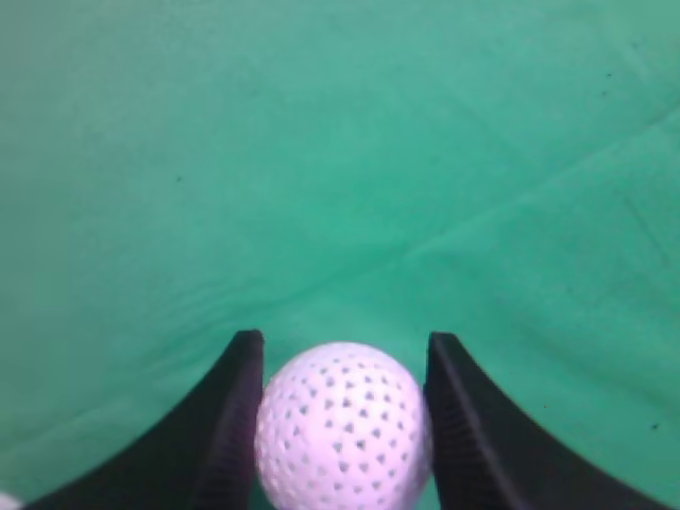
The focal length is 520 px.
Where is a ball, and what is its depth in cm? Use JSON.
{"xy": [342, 427], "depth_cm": 9.8}
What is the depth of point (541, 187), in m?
0.184
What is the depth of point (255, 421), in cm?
10.1
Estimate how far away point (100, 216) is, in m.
0.205
